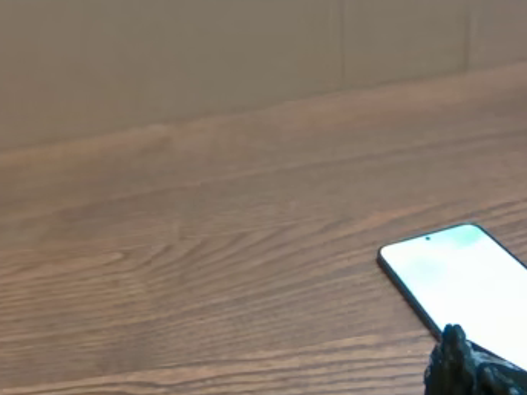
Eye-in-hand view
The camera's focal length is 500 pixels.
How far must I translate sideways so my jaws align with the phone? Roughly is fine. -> Right 16 cm
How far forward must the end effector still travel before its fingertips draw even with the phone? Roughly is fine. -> 17 cm
